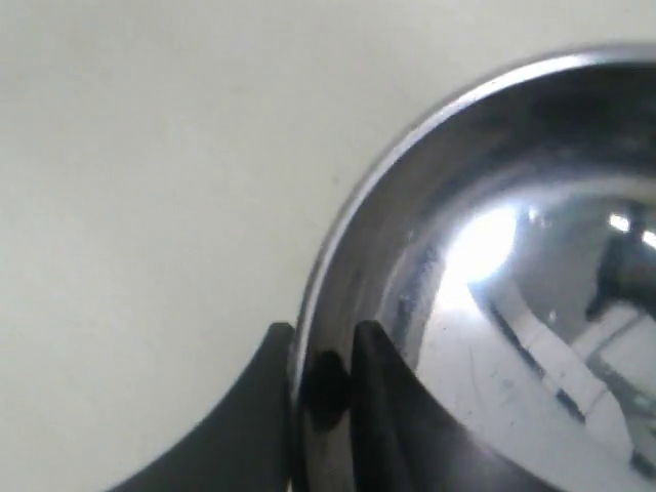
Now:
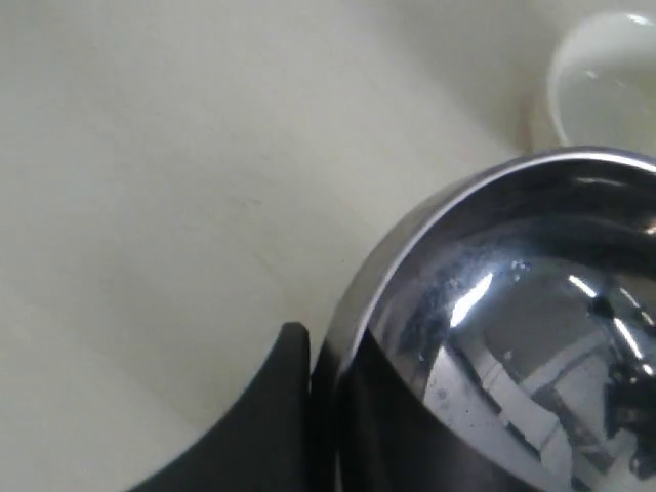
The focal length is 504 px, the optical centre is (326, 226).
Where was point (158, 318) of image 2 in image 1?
out of view
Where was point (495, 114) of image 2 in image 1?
out of view
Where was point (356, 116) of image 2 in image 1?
out of view
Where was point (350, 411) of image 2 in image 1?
on the gripper
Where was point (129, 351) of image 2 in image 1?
out of view
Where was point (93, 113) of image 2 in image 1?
[266, 156]
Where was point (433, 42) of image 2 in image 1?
out of view
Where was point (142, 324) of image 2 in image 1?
out of view
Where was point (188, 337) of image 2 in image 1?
out of view
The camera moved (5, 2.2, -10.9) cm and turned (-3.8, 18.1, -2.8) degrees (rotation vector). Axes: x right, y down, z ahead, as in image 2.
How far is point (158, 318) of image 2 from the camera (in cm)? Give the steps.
Same point in image 1: out of view, so can't triangulate
Estimated depth: about 25.1 cm
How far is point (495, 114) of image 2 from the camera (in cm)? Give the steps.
Same point in image 1: out of view, so can't triangulate
Estimated depth: about 32.9 cm
